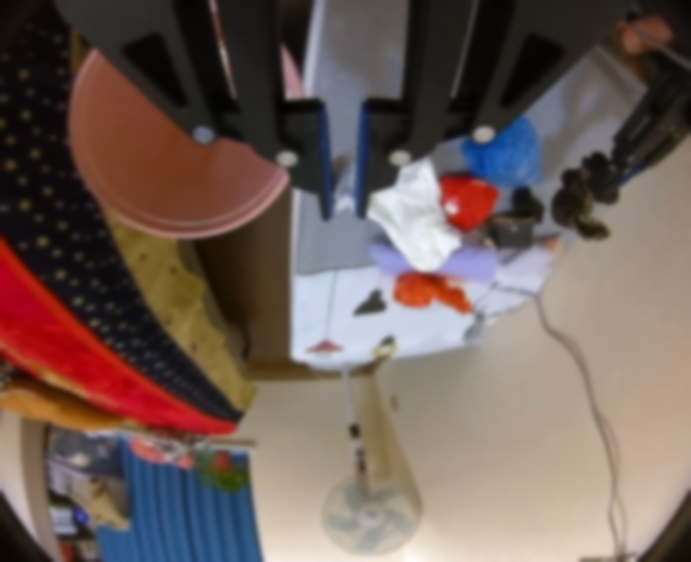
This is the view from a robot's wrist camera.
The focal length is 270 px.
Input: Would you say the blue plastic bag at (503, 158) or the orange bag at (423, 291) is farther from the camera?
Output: The orange bag.
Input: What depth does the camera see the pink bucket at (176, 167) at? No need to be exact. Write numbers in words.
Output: Twenty-nine centimetres.
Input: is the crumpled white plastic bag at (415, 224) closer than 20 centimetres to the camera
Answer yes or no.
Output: Yes.
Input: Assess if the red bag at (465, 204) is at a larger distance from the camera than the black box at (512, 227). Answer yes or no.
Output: No.
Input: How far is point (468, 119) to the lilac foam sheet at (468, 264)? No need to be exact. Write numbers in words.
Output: Twenty-three centimetres.
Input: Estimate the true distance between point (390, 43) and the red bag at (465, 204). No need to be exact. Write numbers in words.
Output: Seventeen centimetres.
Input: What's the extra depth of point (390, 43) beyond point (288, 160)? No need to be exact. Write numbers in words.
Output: Six centimetres.
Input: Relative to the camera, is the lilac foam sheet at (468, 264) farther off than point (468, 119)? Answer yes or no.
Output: Yes.
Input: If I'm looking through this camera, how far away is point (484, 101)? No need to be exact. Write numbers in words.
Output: Five centimetres.
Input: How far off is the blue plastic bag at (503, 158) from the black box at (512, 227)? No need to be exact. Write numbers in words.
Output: Twelve centimetres.
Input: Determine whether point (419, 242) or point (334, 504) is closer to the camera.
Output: Point (419, 242).
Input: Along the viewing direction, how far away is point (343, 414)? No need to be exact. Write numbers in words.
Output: One hundred forty-three centimetres.
